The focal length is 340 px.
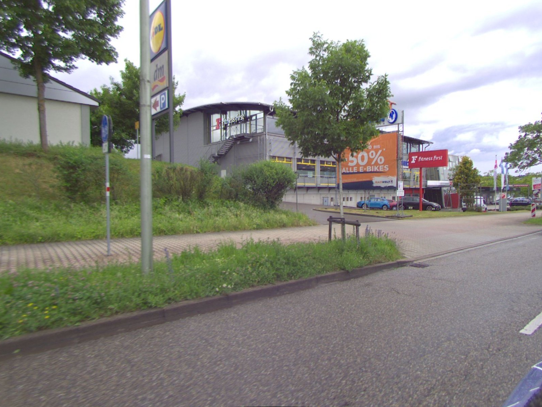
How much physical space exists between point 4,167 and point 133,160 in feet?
17.5

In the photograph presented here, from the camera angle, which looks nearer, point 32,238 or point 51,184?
point 32,238

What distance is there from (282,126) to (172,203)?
7708 millimetres

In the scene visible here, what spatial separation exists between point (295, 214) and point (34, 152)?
12152 millimetres

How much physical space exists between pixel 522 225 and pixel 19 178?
84.5 feet

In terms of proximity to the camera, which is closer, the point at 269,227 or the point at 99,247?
the point at 99,247

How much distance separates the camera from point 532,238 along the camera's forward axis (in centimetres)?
1377

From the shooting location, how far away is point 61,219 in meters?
11.0

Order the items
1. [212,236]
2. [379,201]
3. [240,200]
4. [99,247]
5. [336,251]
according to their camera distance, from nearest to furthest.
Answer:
[336,251], [99,247], [212,236], [240,200], [379,201]

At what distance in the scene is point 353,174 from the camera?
83.2 ft

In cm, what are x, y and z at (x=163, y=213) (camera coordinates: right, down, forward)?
(-423, 39, 1329)

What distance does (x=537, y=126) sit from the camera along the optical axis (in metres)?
24.6

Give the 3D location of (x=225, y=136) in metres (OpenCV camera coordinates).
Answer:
(-5.10, -7.30, 38.07)

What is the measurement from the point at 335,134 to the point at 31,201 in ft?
33.5

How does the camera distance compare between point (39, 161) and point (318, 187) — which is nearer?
point (39, 161)

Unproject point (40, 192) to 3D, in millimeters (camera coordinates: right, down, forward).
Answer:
(-8482, -396, 12435)

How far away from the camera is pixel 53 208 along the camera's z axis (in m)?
11.5

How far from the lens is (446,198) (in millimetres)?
65549

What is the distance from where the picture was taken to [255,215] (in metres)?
14.6

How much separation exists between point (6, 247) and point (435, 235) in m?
14.1

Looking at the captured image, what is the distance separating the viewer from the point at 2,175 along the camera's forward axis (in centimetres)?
1251

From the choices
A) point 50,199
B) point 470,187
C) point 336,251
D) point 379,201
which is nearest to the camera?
point 336,251

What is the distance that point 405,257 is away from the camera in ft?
28.6
